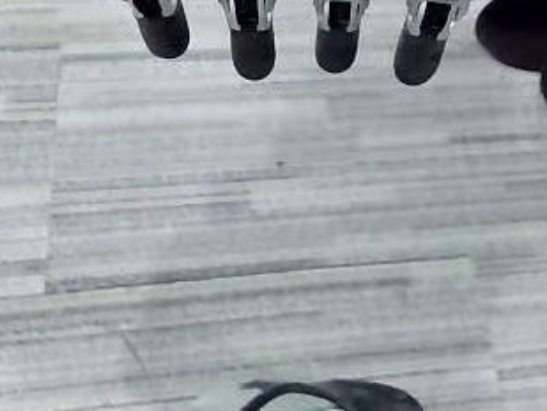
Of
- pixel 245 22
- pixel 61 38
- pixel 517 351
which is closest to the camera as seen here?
pixel 245 22

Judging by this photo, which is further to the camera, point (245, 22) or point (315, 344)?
point (315, 344)

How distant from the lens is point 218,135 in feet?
2.16

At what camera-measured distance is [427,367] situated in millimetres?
567

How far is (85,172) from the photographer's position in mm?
655

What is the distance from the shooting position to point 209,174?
2.115 feet

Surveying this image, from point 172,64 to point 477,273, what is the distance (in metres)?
0.45

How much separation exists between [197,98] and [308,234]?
221mm

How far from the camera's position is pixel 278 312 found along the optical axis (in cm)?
59.6

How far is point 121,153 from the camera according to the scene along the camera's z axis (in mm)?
659

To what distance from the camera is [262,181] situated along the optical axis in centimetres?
63.8

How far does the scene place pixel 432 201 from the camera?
24.22 inches

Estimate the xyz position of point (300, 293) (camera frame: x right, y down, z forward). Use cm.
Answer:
(3.1, 9.4, 60.0)

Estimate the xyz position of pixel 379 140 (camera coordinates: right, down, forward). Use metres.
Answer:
(0.131, -0.079, 0.642)

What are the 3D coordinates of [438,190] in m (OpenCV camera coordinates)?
(0.196, -0.017, 0.618)

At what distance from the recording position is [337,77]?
2.201 ft

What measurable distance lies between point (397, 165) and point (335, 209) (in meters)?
0.09

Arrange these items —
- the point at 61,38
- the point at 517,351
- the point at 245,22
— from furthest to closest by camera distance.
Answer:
the point at 61,38, the point at 517,351, the point at 245,22

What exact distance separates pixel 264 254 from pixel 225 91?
211mm

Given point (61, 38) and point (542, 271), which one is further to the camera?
point (61, 38)

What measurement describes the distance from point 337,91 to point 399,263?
229mm

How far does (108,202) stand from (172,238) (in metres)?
0.08
